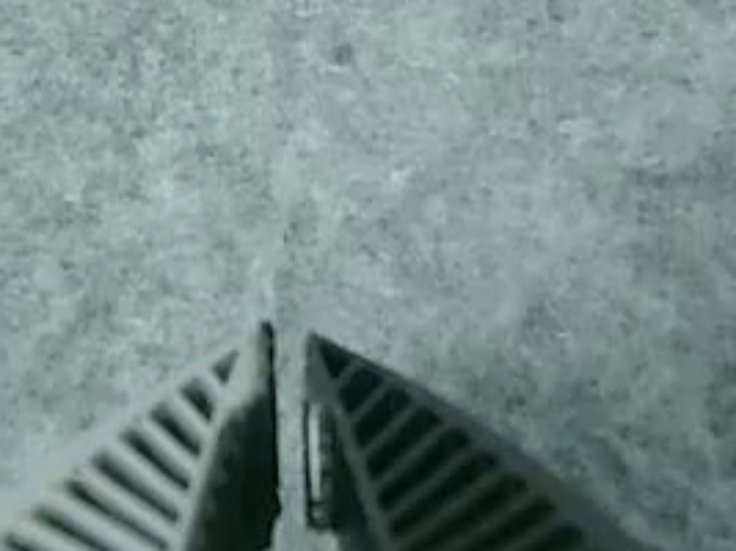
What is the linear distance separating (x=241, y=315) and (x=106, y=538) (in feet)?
0.276

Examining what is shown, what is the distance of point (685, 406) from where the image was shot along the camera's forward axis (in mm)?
170

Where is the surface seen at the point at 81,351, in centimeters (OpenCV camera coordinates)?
(-4.0, 1.0, 17.8)

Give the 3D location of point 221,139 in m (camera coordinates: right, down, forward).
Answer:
(-0.022, -0.021, 0.189)

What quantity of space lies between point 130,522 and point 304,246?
8.5cm

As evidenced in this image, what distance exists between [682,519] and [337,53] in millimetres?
86

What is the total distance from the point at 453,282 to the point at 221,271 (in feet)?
0.110

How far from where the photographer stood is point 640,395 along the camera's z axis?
0.171 metres

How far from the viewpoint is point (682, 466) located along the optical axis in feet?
0.550

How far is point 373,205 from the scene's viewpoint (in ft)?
0.602

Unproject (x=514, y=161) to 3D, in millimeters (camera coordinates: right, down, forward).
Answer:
(22, -17, 185)

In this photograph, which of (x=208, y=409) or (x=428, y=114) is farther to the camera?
(x=428, y=114)

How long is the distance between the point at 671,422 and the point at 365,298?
0.046 metres

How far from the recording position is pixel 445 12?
0.640 feet

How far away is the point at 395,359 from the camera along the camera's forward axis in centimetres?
17.7

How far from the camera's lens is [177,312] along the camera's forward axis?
0.589 ft

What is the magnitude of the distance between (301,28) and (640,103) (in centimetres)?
5.5

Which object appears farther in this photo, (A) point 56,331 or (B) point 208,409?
(A) point 56,331

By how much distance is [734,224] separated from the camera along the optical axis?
18.5 centimetres

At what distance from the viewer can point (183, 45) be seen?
196 mm

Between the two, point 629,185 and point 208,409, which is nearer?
point 208,409
